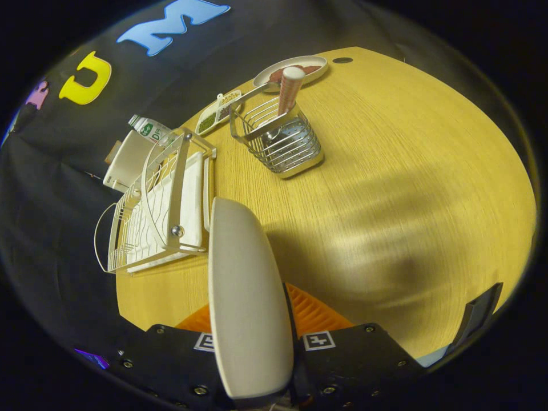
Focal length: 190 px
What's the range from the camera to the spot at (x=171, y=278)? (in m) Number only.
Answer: 0.286
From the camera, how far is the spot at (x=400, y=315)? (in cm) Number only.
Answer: 10.7
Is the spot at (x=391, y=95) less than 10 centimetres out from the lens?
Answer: no
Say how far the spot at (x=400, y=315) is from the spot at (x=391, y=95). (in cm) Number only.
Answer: 33.1
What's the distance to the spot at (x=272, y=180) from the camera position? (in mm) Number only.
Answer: 248
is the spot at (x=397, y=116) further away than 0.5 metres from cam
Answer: no
